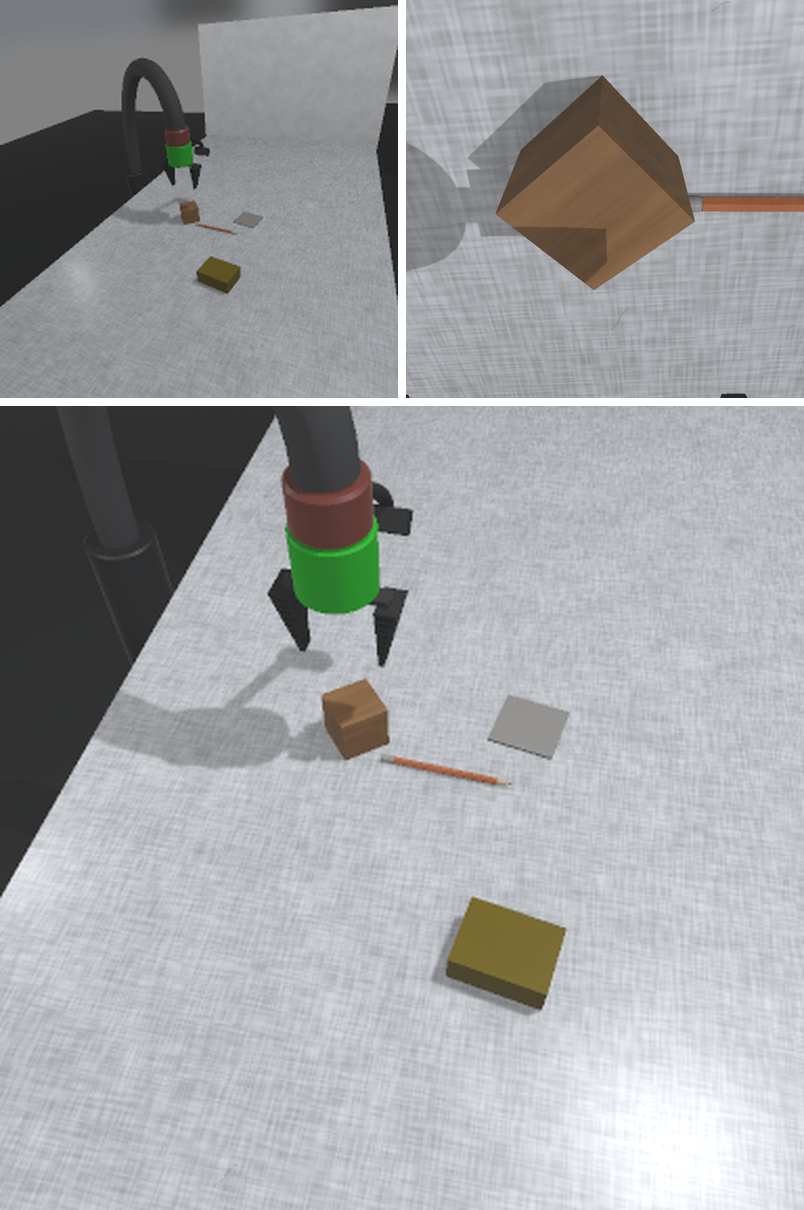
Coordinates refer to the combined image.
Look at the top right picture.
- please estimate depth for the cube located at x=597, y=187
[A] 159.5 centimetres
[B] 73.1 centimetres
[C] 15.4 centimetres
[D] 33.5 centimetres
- [C] 15.4 centimetres
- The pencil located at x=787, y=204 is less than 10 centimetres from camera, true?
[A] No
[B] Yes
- [A] No
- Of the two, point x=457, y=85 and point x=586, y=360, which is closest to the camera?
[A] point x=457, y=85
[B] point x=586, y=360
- [A] point x=457, y=85
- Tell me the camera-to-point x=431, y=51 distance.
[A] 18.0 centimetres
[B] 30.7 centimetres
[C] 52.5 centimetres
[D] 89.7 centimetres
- [A] 18.0 centimetres
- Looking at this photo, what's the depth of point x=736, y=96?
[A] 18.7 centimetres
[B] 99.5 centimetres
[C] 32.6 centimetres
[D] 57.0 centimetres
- [A] 18.7 centimetres
